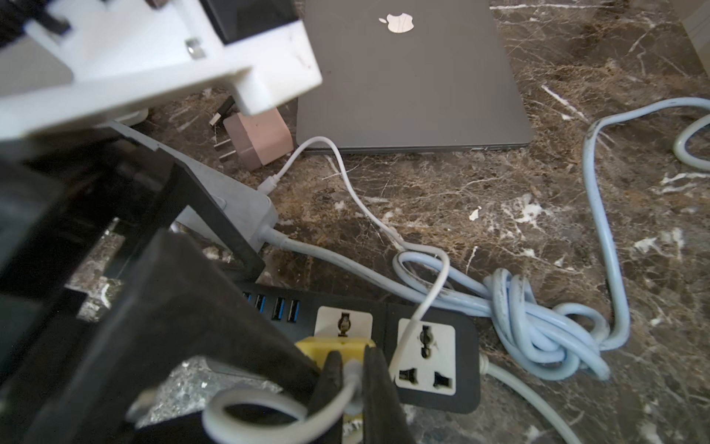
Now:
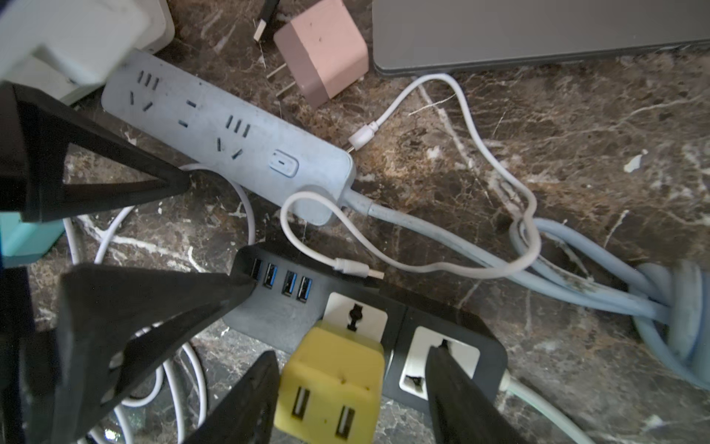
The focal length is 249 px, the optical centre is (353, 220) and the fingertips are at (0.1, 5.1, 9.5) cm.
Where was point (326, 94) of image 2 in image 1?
[259, 160]
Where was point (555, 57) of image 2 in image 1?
[417, 148]
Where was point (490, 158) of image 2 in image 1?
[380, 210]
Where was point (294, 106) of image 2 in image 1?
[235, 169]
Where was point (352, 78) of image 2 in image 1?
[281, 153]
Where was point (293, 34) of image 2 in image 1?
[237, 120]
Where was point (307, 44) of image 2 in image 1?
[246, 126]
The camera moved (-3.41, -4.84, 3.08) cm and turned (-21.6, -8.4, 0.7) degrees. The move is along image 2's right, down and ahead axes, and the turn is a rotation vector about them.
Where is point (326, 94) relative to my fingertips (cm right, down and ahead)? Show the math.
Match in image 1: (259, 160)
Lens distortion: small
Without the rotation = (259, 160) rotated by (21.6, 8.4, -0.7) degrees = (285, 52)
Parallax in y = 52 − 94 = -42 px
Pixels from centre = 52 − 220 = -168 px
Depth = (focal length × move down − pixels from centre × move ahead) ÷ parallax = (249 × (-4.84) − (-168) × 3.08) ÷ (-42) = (-1205.16 − (-517.44)) ÷ (-42) = -687.72 ÷ (-42) = 16.4 cm
Right of the camera ≈ -1.8 cm
Down from the camera ≈ -7.8 cm
Offset = (right, down, depth) − fingertips = (-1.8, -7.8, 16.4) − (0.1, 5.1, 9.5) = (-1.9, -12.9, 6.9) cm
If I closed now, would that point be between the fingertips? no
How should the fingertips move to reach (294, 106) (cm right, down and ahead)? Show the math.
Match in image 1: (235, 169)
Lens distortion: small
Without the rotation = (235, 169) rotated by (21.6, 8.4, -0.7) degrees = (261, 66)
Parallax in y = 66 − 106 = -40 px
Pixels from centre = 66 − 220 = -154 px
Depth = (focal length × move down − pixels from centre × move ahead) ÷ parallax = (249 × (-4.84) − (-154) × 3.08) ÷ (-40) = (-1205.16 − (-474.32)) ÷ (-40) = -730.84 ÷ (-40) = 18.3 cm
Right of the camera ≈ -4.3 cm
Down from the camera ≈ -7.9 cm
Offset = (right, down, depth) − fingertips = (-4.3, -7.9, 18.3) − (0.1, 5.1, 9.5) = (-4.4, -13.0, 8.8) cm
If I closed now, would that point be between the fingertips? no
